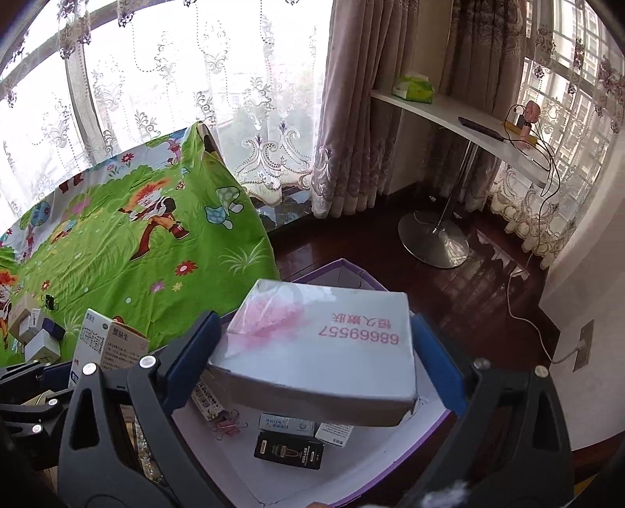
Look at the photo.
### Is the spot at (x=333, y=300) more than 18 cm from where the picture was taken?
No.

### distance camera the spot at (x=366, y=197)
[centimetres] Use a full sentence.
The depth of the spot at (x=366, y=197) is 112.8 cm.

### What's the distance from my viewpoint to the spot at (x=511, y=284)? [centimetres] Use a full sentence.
In this image, the depth of the spot at (x=511, y=284) is roughly 103.0 cm.

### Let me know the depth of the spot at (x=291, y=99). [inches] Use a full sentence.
Measured from the camera, the spot at (x=291, y=99) is 31.3 in away.

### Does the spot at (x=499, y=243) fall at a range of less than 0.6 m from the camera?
No.

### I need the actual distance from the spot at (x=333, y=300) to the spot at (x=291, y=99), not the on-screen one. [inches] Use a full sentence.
Measured in 3D, the distance from the spot at (x=333, y=300) to the spot at (x=291, y=99) is 35.2 in.

